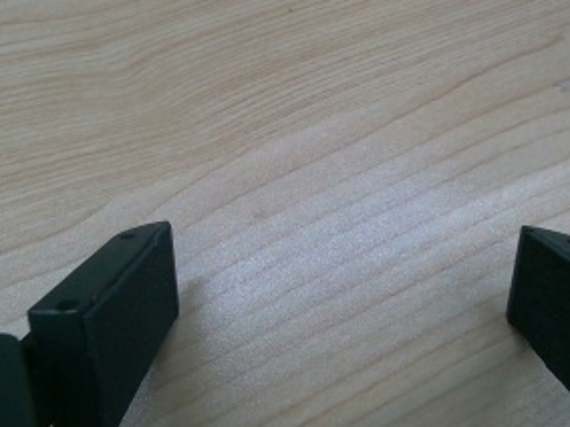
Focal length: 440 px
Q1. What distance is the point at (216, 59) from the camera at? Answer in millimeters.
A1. 145 mm

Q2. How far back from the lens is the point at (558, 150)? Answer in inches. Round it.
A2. 5 in

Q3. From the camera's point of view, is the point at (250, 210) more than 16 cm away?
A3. no

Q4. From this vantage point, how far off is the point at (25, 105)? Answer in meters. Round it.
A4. 0.14 m

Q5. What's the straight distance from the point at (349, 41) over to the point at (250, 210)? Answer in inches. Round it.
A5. 3 in

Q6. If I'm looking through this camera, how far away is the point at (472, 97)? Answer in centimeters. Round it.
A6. 14 cm

